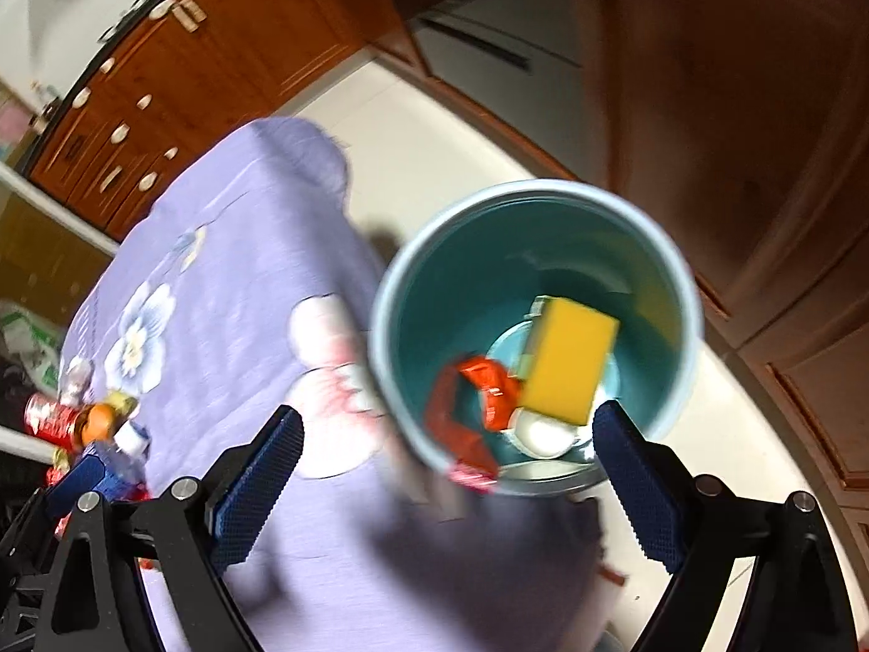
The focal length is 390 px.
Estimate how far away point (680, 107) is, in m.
0.304
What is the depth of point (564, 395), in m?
0.340
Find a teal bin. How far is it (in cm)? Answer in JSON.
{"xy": [455, 294], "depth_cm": 37.0}
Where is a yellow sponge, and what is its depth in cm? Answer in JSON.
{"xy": [571, 339], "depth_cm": 35.2}
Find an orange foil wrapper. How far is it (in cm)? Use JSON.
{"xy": [497, 387], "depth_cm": 42.9}
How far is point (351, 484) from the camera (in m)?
0.190
